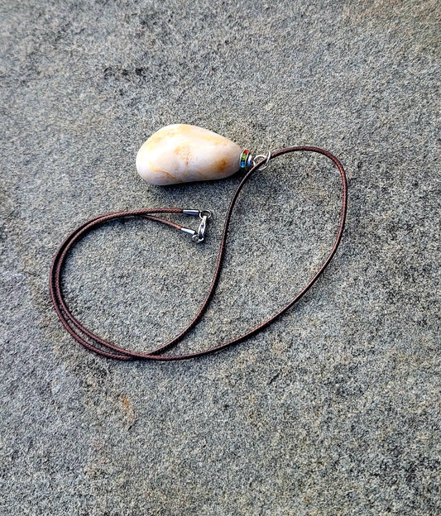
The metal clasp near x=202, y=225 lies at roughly 10.3 inches from the camera.
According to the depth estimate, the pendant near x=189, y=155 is 10.2 inches from the camera.
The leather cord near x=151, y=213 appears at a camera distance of 10.6 inches.
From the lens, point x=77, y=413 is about 9.8 inches away.
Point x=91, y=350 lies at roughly 10.0 inches from the camera.
